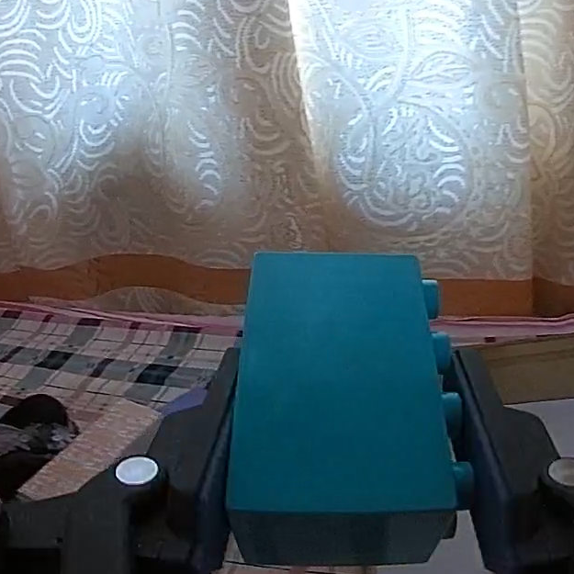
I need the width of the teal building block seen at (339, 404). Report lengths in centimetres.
3.8 centimetres
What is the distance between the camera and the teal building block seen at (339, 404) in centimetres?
9.8 centimetres
